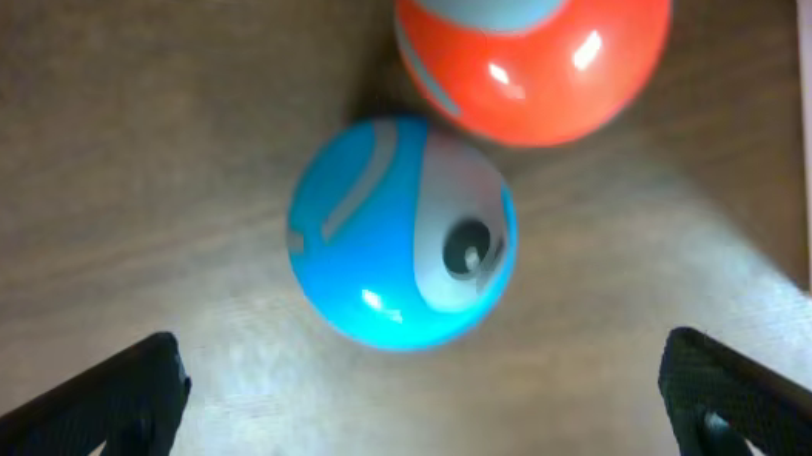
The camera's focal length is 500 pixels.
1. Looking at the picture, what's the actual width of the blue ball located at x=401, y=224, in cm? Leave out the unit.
6
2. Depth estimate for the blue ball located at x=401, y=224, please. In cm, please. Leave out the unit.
11
